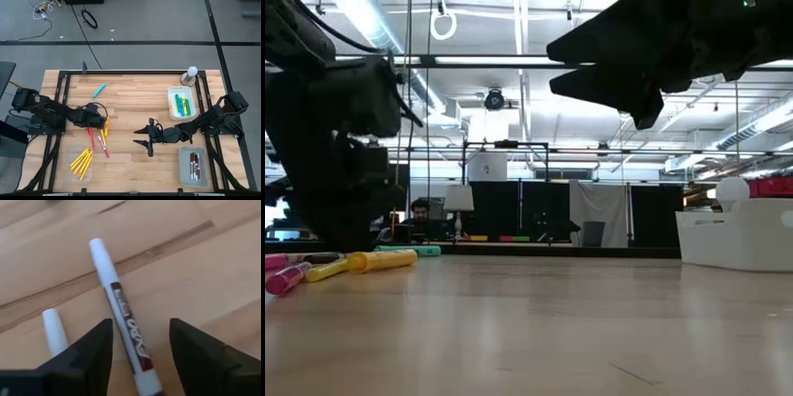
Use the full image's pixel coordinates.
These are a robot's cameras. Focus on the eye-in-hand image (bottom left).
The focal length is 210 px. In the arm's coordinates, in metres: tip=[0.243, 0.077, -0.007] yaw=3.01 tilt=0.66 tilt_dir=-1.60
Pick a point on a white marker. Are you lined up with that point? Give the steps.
White marker: pixel (123, 318)
Going straight down, the gripper lands at: (143, 330)
Error right in the image ≈ -0.010 m
Error up in the image ≈ 0.006 m
Image right, in the arm's axes = (cos(yaw), sin(yaw)) = (cos(3.01), sin(3.01)) = (-0.991, 0.131)
Image up, in the arm's axes = (-sin(yaw), cos(yaw)) = (-0.131, -0.991)
Move = error right × image right + error up × image up = -0.010 × (-0.991, 0.131) + 0.006 × (-0.131, -0.991) = (0.009, -0.007) m
Goal = tip + move = (0.243, 0.077) + (0.009, -0.007) = (0.252, 0.070) m
Length of the move = √(0.009² + (-0.007)²) = 0.011 m
Lined up (within 0.02 m)? 0.011 < 0.02, so yes
